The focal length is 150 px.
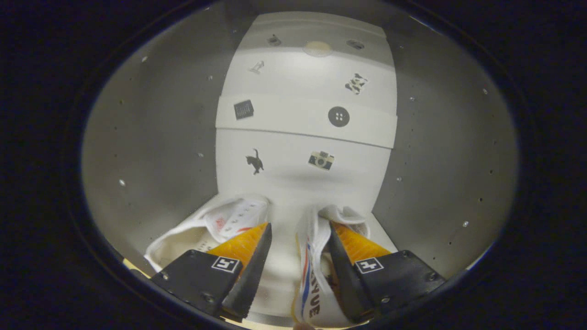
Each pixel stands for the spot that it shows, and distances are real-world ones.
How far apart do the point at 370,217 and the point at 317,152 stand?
18.7 cm

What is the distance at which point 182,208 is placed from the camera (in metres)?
0.18

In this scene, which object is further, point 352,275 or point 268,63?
point 268,63

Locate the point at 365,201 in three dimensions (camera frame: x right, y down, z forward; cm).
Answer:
(13.8, 7.1, 27.9)

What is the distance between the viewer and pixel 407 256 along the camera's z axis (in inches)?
2.44

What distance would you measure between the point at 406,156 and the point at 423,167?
0.05m

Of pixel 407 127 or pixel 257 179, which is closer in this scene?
pixel 407 127

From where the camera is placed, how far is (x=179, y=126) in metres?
0.15

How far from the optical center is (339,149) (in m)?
0.25

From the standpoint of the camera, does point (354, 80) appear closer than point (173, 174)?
No

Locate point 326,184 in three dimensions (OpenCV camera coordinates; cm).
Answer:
(5.2, 2.9, 27.2)

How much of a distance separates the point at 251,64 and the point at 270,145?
0.659 feet

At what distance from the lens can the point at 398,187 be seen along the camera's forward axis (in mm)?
213

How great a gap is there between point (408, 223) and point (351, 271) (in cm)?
16.4

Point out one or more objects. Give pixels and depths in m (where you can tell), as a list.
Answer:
- cat [255, 161]: 0.268 m
- button [339, 116]: 0.235 m
- white band [294, 116]

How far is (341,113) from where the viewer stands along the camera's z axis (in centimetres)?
23.4

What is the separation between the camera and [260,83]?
22.5 cm

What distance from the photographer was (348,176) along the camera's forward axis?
265 millimetres
